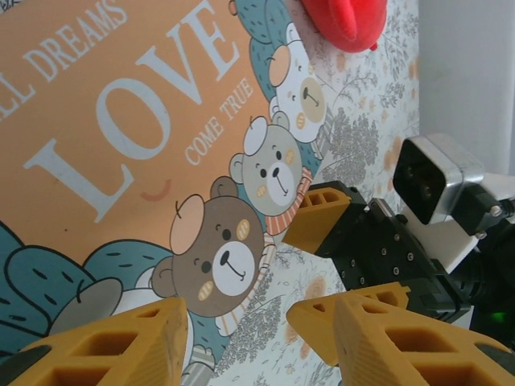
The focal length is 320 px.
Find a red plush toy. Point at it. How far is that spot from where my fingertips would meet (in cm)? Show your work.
Where the fingertips would meet: at (260, 311), depth ≈ 9.3 cm
Red plush toy: at (351, 24), depth ≈ 23.0 cm
Forward = object depth − fingertip depth = 23.0 − 9.3 = 13.7 cm
Right of the fingertips ≈ 6.9 cm
Down from the fingertips ≈ -15.9 cm
Straight-line distance = √(forward² + right² + down²) = √(13.7² + 6.9² + (-15.9)²) = 22.1 cm
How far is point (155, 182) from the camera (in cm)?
10.4
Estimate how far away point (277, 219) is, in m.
0.154
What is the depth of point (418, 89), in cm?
55.0
